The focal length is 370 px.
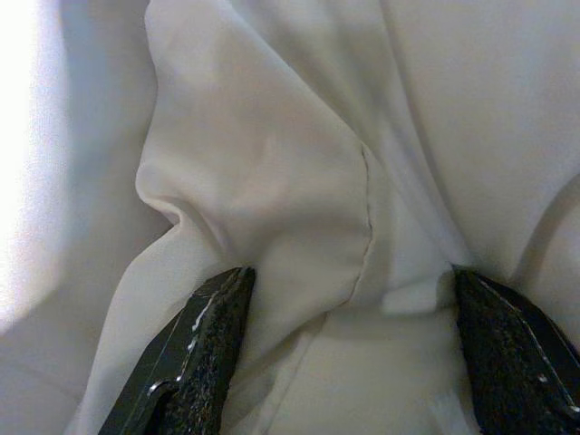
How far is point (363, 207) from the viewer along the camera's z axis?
0.093 m

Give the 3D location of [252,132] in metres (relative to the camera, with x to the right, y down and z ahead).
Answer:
(-0.011, -0.023, 0.101)

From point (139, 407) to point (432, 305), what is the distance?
0.075 metres

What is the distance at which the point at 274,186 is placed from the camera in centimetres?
9.7

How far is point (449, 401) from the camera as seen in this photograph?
9.3 centimetres

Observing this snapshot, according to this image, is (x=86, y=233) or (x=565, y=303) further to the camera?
(x=86, y=233)

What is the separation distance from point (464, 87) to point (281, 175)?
0.159ft

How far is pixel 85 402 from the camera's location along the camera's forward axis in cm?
8.6

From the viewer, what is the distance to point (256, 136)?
0.101m

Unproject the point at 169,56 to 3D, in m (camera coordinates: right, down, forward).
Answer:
(-0.036, -0.047, 0.109)

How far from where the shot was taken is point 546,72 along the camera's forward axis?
76 millimetres

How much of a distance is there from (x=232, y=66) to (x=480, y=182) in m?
0.071

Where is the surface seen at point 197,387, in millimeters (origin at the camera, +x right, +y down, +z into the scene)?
(-19, 34, 73)

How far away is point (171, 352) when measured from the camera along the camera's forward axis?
7.2cm

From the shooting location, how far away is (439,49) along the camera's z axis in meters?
0.086

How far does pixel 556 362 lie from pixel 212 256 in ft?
0.271

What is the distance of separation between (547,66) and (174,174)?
96 millimetres

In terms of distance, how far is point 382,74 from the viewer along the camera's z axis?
9.3 cm

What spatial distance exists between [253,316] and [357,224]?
0.039 metres
